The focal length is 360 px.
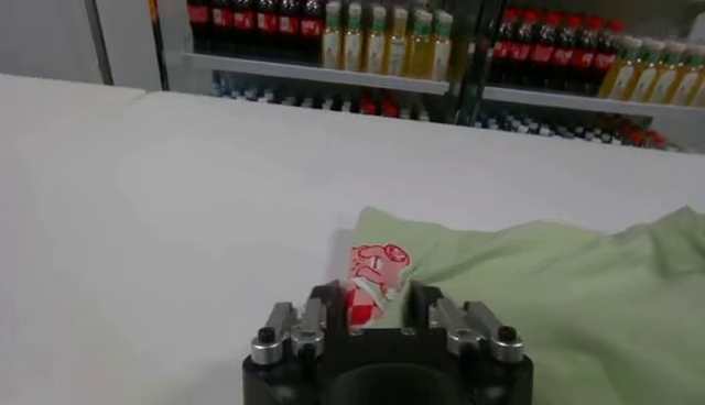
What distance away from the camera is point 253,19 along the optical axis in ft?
3.78

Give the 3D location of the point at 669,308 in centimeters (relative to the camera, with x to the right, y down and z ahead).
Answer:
(23.2, 7.3, 26.4)

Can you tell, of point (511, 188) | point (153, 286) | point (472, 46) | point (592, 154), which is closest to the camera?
point (153, 286)

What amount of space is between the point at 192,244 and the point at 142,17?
1.91 meters

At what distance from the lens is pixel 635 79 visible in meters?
1.22

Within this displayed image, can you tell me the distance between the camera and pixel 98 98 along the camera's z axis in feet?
1.65

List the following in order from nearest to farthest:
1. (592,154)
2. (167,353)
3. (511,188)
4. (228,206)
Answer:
(167,353), (228,206), (511,188), (592,154)

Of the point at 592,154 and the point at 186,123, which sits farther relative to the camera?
the point at 592,154

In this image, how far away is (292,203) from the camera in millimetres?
337

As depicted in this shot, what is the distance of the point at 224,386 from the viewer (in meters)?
0.18

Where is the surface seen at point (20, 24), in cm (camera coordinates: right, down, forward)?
(-157.4, -86.8, 171.3)

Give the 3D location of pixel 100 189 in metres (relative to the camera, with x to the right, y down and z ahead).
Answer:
(-0.223, -0.016, 0.318)

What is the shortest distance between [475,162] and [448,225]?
165 millimetres

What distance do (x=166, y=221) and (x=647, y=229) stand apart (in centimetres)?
43.8

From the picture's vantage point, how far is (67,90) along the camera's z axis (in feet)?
1.69

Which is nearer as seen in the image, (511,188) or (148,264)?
(148,264)

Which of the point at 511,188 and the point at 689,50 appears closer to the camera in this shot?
the point at 511,188

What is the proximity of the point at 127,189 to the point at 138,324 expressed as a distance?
16.1cm

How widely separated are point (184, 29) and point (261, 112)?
2.951 ft

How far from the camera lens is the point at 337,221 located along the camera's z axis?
32.0cm

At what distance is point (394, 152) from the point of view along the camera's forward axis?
45.8 cm

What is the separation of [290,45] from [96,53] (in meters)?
1.22

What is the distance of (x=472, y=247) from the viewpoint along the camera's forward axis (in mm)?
302
